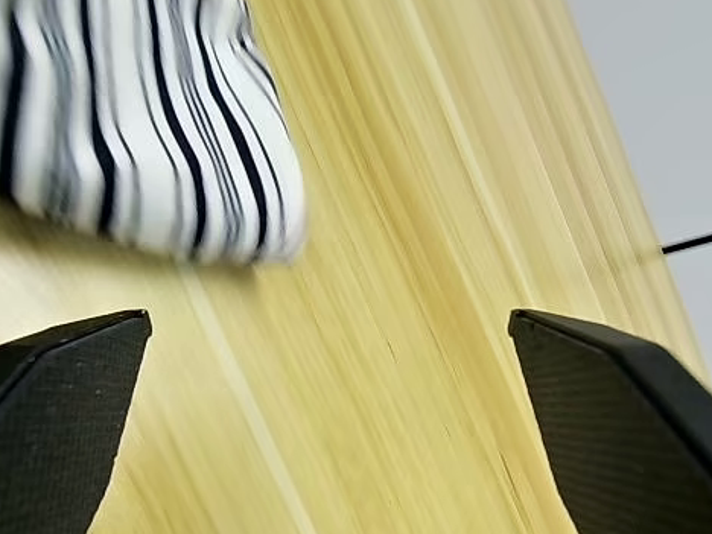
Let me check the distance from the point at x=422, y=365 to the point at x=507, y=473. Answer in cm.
8 centimetres
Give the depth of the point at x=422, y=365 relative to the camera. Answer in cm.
22 centimetres
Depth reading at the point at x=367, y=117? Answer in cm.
24 centimetres
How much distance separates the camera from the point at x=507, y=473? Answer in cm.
23 centimetres
